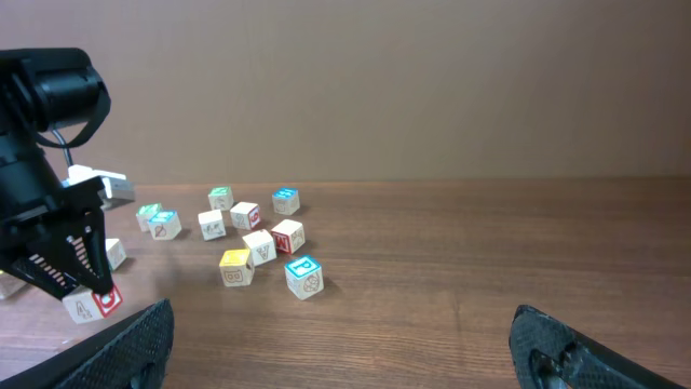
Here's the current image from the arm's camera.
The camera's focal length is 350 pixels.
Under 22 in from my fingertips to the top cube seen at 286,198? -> Yep.
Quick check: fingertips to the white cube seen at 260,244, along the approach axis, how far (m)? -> 0.285 m.
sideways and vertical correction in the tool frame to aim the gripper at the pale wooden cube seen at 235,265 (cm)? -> Left 11.8 cm and down 16.0 cm.
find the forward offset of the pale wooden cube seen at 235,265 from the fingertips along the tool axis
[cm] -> 24.5 cm.
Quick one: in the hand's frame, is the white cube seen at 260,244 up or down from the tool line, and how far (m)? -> Down 0.159 m.
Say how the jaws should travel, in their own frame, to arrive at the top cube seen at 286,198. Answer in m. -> Left 0.087 m, down 0.154 m and forward 0.406 m.
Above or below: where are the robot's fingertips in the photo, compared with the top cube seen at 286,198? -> Below.
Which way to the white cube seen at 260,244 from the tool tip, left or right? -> Left.
